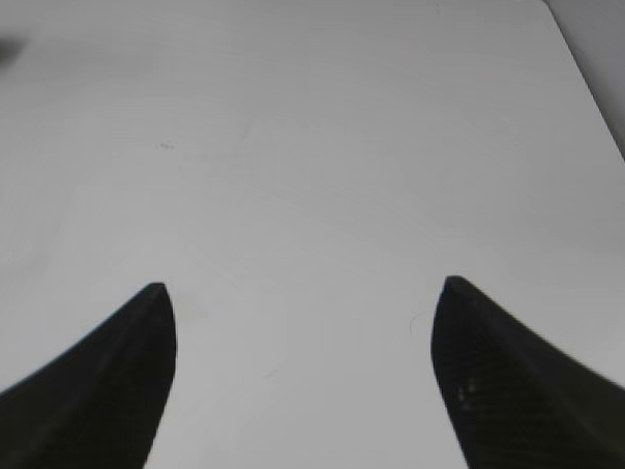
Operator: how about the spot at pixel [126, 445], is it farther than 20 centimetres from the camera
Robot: no
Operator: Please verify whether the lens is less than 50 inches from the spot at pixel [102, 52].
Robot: yes
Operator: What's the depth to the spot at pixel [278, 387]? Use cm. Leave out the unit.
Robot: 31.9
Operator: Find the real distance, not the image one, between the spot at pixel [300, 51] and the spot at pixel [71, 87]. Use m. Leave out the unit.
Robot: 0.227
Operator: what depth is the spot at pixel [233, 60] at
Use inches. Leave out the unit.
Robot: 20.3
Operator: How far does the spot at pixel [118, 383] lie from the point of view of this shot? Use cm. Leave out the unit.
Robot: 8.7
